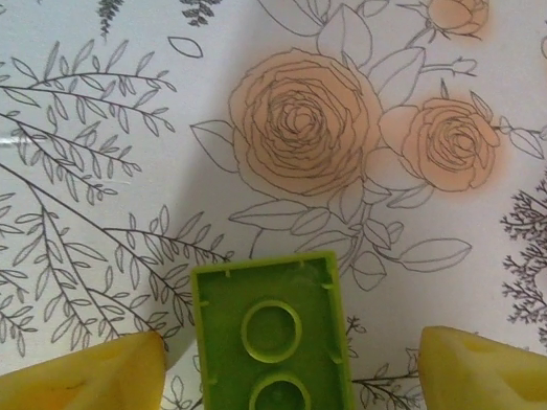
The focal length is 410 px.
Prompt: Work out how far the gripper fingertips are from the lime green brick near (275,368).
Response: 7 mm

